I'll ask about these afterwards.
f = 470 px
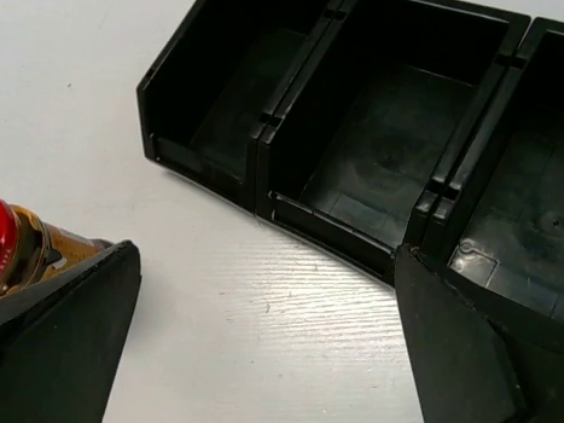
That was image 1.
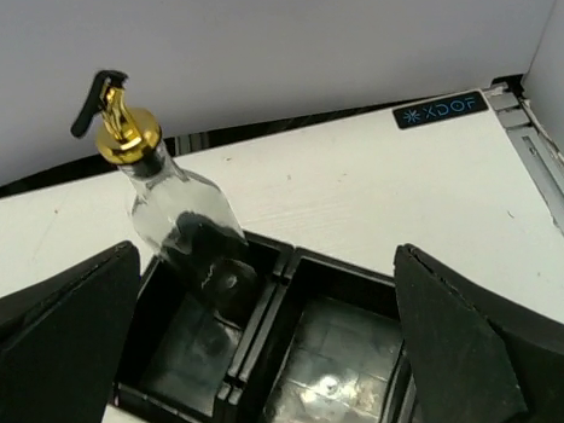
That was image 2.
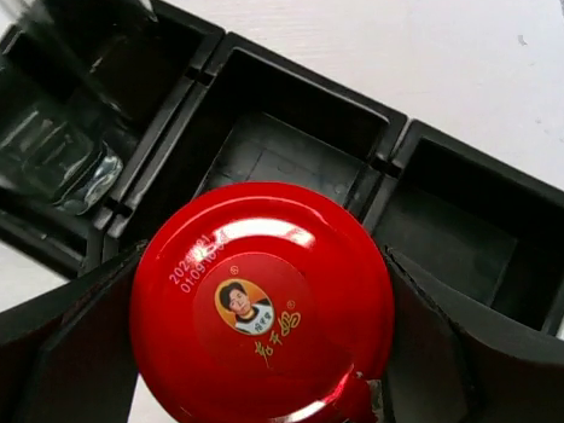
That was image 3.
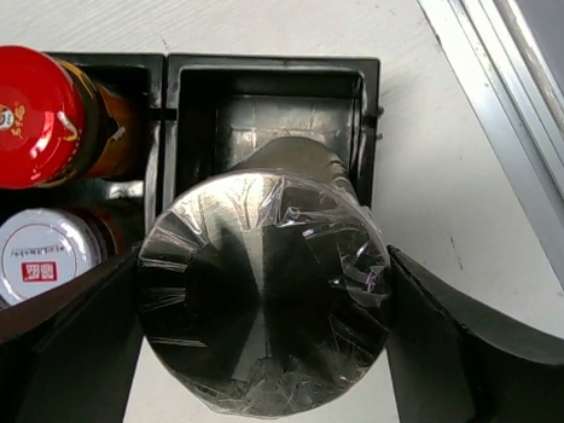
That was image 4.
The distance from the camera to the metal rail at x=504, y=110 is 339 mm.
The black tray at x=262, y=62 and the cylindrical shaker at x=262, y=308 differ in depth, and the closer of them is the cylindrical shaker.
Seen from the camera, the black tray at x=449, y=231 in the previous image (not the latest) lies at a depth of 333 mm.
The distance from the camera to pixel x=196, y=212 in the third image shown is 116 mm.
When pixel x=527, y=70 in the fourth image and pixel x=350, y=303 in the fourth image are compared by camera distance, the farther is pixel x=527, y=70 in the fourth image.
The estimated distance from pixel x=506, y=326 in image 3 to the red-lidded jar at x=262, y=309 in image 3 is 50 mm.
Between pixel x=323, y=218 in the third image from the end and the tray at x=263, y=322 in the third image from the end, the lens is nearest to the tray at x=263, y=322 in the third image from the end.
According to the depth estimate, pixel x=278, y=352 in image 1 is 341 mm from the camera.
